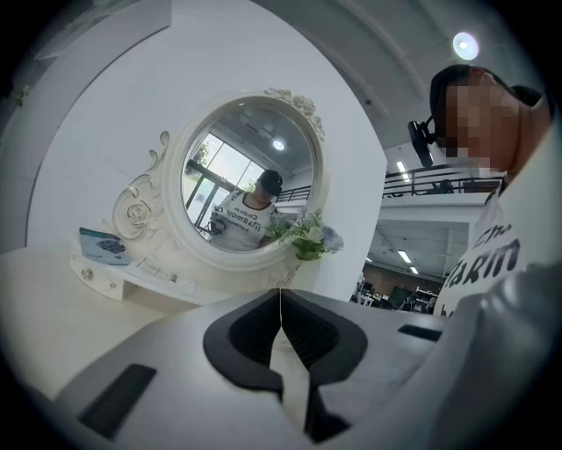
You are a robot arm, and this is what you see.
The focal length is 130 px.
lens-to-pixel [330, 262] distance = 58.6 centimetres.
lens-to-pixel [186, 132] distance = 27.5 centimetres.
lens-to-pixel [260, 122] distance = 40.1 centimetres.
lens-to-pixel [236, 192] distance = 40.0 centimetres.
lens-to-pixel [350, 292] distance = 70.9 centimetres.
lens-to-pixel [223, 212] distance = 38.4 centimetres.
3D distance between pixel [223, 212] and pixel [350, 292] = 82.4 centimetres.
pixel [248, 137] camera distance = 39.6 centimetres.
